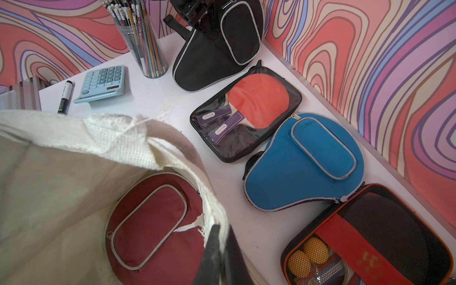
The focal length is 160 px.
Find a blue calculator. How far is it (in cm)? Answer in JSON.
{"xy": [103, 85], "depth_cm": 46.6}
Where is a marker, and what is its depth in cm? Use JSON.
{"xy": [68, 84], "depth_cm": 48.4}
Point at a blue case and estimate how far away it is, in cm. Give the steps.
Position in the image: (309, 166)
Edges: (251, 166), (361, 152)
Size in the image = sqrt((361 - 251)^2 + (166 - 152)^2) = 111 px
Real size ≈ 25.3 cm
Distance from the camera = focal length * real size / size in the image = 160 * 25.3 / 111 = 36.5 cm
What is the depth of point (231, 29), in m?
0.385
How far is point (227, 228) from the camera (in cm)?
8.2
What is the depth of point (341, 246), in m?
0.299
